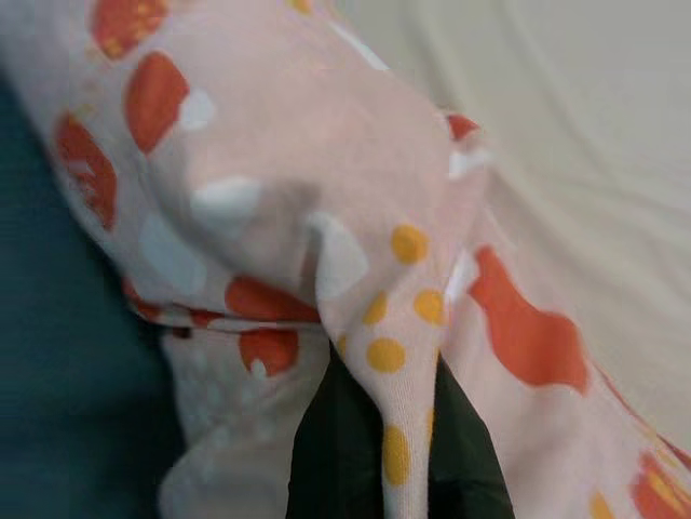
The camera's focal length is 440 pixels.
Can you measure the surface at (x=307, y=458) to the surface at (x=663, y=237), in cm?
41.4 cm
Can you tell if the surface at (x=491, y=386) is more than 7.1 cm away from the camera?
Yes
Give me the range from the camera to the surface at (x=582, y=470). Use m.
0.103 m
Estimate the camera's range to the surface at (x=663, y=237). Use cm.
37.7 cm
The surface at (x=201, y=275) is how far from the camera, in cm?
11.7 cm
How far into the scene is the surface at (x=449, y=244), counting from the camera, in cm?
9.5 cm
